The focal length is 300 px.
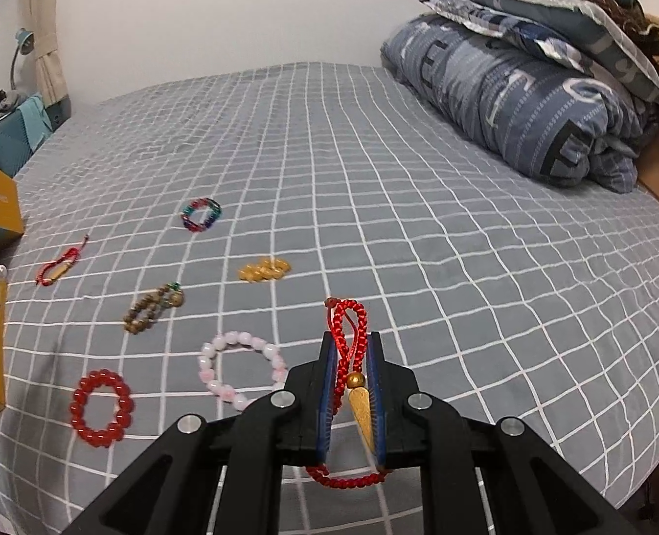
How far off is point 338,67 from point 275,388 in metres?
1.119

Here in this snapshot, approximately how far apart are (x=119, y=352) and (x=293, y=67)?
3.553 feet

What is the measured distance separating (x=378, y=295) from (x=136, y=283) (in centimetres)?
25.2

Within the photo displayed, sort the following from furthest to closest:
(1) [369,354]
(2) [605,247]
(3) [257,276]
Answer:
(2) [605,247] → (3) [257,276] → (1) [369,354]

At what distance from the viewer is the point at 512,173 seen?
0.498 m

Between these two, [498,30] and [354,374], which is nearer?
[354,374]

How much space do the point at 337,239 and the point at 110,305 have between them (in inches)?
10.27

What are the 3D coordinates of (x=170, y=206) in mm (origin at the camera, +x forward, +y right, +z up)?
(392, -235, 89)

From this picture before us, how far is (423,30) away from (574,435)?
1.035 meters

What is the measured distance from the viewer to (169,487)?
0.042 m

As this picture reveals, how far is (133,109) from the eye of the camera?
31.00 inches

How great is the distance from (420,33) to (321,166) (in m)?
0.664

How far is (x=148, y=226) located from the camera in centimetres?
35.5

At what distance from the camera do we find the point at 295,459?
0.204 ft

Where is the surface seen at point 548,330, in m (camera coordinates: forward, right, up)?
(0.232, 0.212, -0.062)

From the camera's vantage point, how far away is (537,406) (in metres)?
0.182

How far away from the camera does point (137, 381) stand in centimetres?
20.3

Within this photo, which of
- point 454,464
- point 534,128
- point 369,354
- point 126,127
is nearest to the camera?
point 454,464

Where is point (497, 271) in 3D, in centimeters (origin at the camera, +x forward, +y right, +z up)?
(29.0, 18.1, -0.4)

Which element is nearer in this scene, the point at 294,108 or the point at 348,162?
the point at 348,162

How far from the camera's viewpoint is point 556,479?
0.038 meters

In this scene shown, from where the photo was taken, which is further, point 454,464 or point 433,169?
point 433,169

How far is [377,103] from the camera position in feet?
2.540
